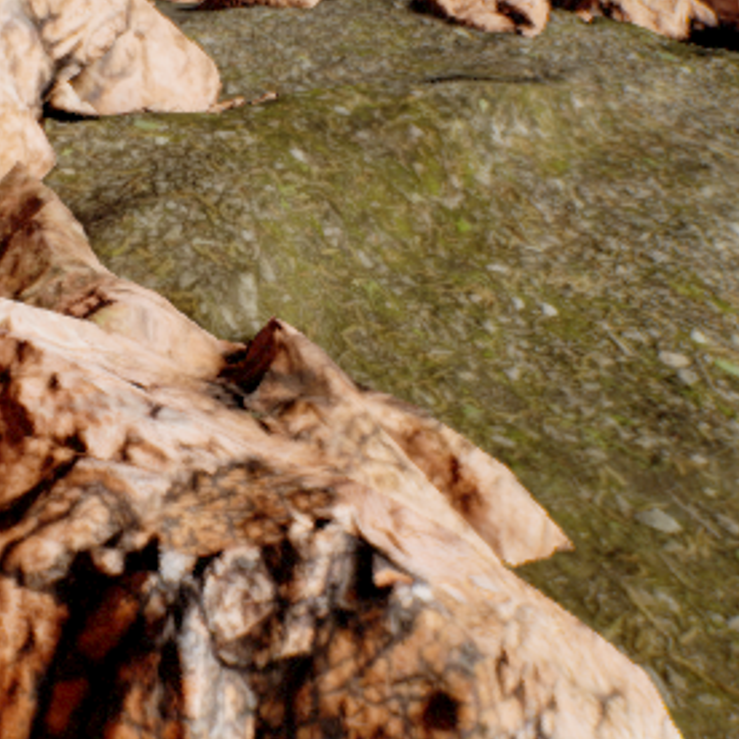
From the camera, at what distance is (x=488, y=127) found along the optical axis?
55165mm

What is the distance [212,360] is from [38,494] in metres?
13.8

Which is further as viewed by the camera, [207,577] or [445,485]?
[445,485]

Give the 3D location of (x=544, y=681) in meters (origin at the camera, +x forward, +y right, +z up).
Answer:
(15.16, 2.57, -4.82)

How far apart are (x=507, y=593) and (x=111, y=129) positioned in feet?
109

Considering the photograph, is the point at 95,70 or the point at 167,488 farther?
the point at 95,70

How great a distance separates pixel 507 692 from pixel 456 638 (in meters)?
0.99

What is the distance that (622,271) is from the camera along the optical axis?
160 ft

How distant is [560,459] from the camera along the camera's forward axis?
33.3m

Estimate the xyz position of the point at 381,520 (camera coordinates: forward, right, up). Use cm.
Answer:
(1667, 6, -270)

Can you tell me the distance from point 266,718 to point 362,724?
1.59m

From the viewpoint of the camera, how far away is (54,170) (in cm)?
3729

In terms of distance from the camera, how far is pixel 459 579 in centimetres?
1636

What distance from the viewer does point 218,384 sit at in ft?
89.7

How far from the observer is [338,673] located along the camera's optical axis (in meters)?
14.5

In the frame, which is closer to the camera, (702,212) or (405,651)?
(405,651)

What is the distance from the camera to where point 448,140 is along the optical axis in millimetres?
51629

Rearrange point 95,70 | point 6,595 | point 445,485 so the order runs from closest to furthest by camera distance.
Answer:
point 6,595 < point 445,485 < point 95,70

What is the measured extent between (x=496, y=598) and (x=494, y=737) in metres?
2.90

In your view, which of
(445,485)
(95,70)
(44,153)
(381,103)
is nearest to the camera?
(445,485)

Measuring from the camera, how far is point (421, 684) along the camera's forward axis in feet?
47.0

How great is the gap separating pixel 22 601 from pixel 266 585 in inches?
164

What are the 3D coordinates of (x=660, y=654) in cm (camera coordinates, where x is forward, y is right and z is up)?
(2514, 710, -711)
